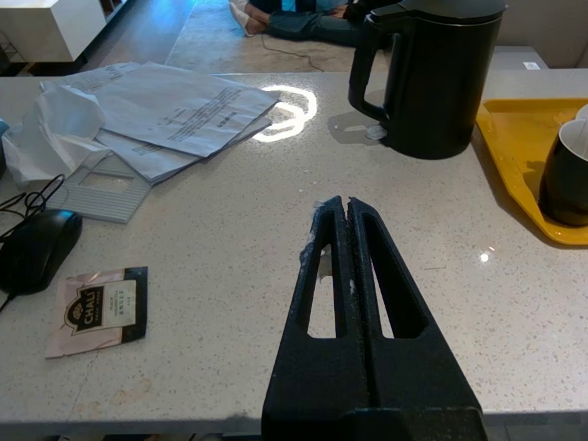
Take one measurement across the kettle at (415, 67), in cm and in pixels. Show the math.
Real size ~ 16.9 cm
Endpoints: (355, 51), (483, 85)
Size in the image = sqrt((483 - 355)**2 + (85 - 51)**2) = 132 px
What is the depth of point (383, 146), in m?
0.591
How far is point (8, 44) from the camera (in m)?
2.312
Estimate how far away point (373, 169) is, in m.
0.555
